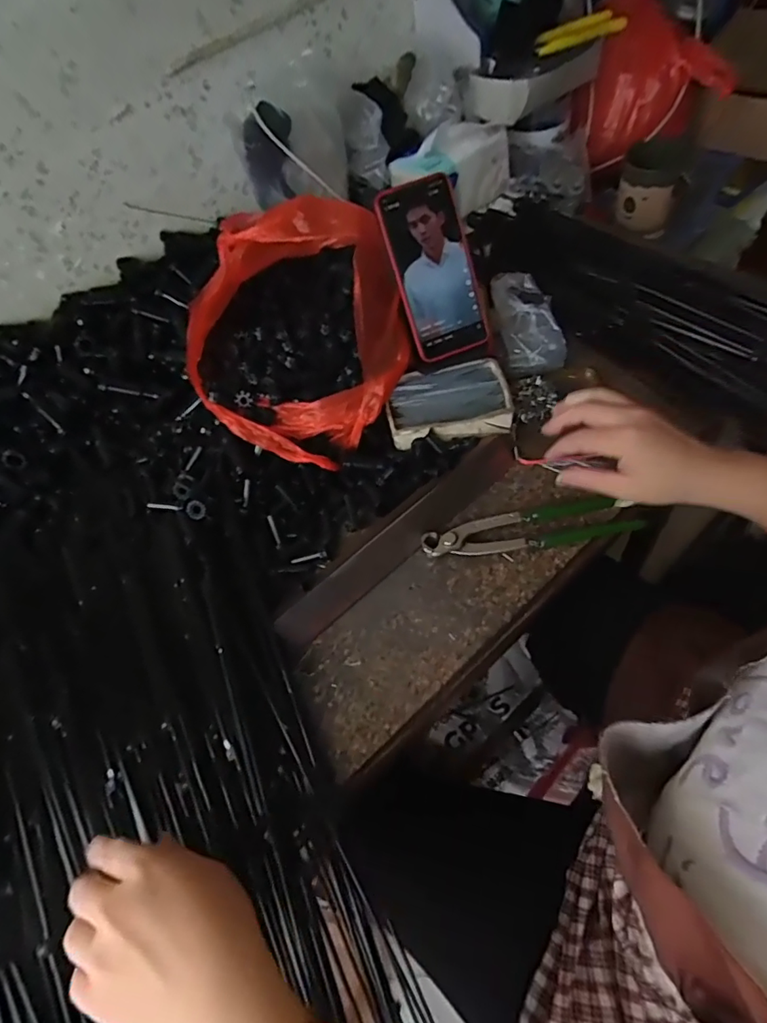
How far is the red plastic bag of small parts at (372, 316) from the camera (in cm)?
54.3
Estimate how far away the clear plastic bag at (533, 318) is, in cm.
58.4
